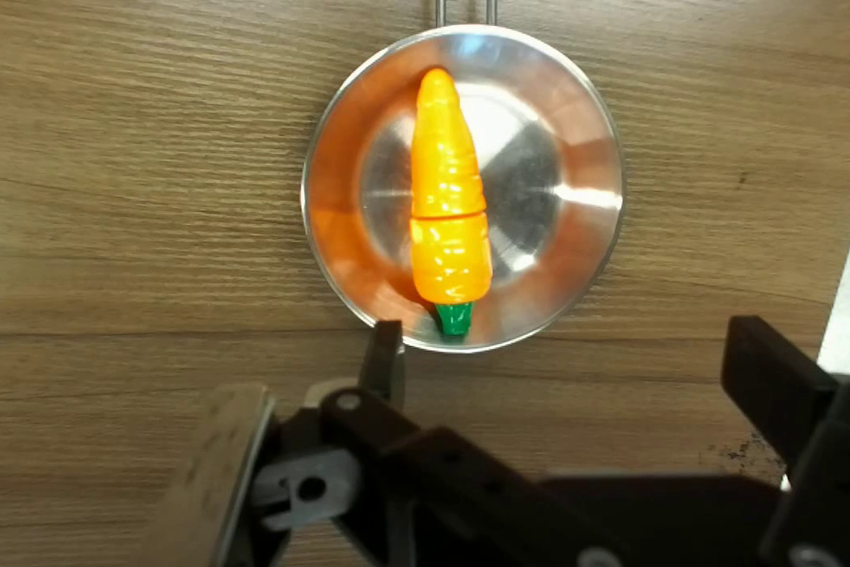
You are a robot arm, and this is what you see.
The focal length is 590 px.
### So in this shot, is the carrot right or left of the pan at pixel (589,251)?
left

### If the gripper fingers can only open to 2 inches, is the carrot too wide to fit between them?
no

